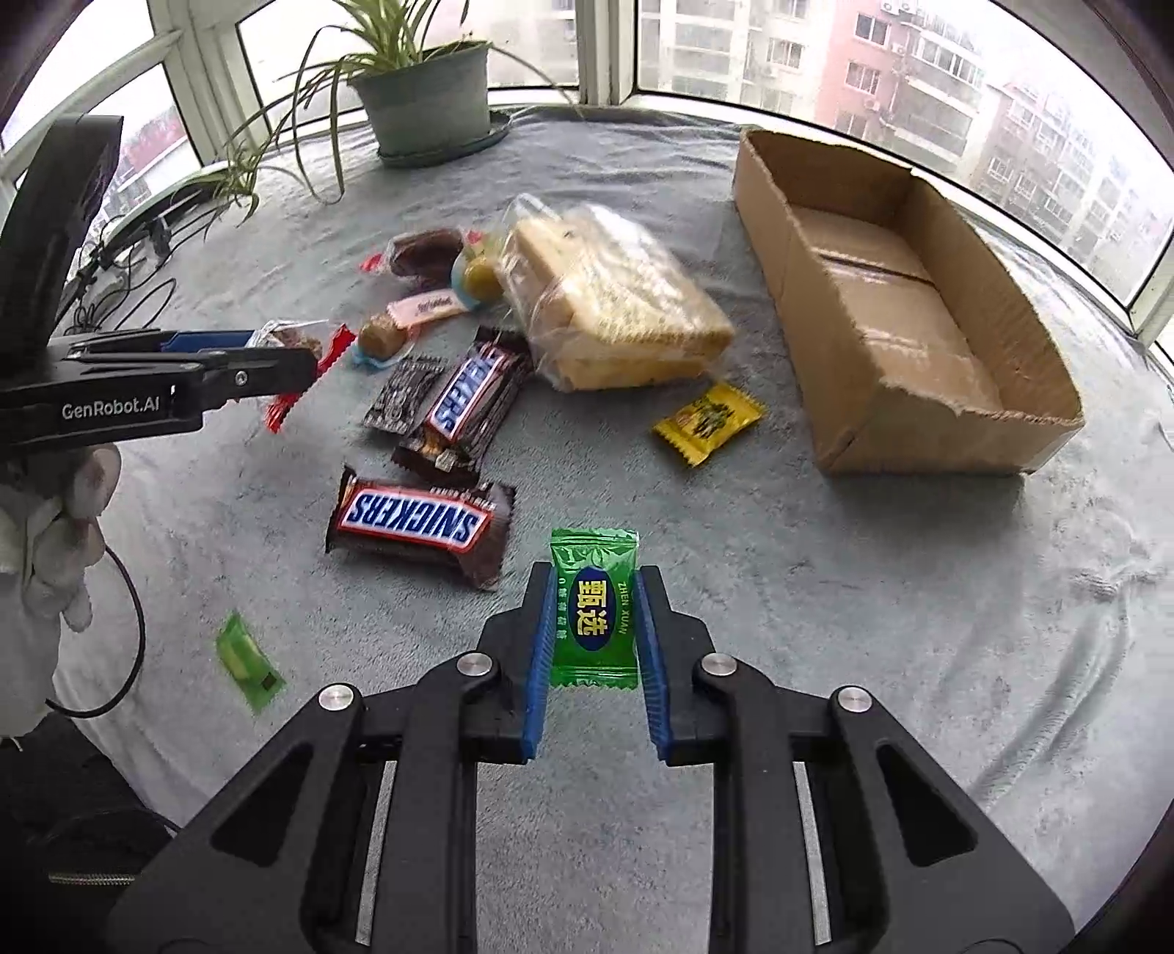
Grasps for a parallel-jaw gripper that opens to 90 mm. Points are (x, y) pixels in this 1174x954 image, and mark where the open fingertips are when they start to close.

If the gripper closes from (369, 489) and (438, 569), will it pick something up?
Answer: No

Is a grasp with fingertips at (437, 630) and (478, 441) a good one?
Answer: No

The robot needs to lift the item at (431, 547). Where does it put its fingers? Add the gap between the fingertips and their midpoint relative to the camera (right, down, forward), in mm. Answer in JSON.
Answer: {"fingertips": [[405, 587], [431, 475]], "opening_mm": 49, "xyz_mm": [-68, 26, 171]}

